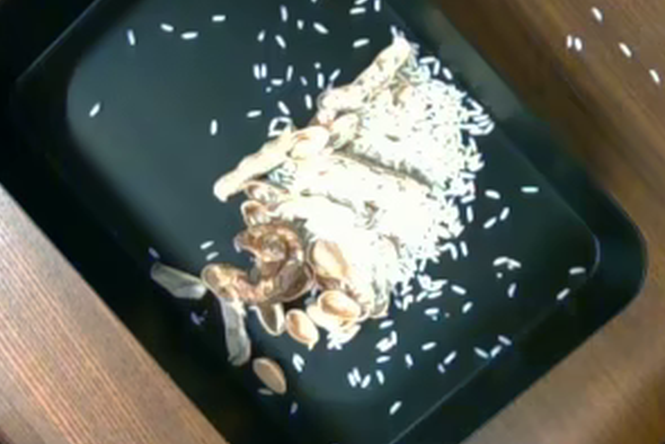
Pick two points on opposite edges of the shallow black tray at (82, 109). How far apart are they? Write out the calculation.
Physical size ≈ 19.1 cm
Edge pixels: (122, 317), (448, 22)
Apparent size = √((448 - 122)² + (317 - 22)²) = 440 px
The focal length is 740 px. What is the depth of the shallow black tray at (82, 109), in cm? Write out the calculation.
Depth = focal length · physical size / apparent size = 740 · 19.1 / 440 = 32.1 cm
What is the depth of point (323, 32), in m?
0.34
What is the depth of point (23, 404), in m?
0.36
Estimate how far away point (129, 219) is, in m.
0.35
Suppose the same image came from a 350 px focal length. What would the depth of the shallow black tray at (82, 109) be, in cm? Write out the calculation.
Depth = focal length · physical size / apparent size = 350 · 19.1 / 440 = 15.2 cm
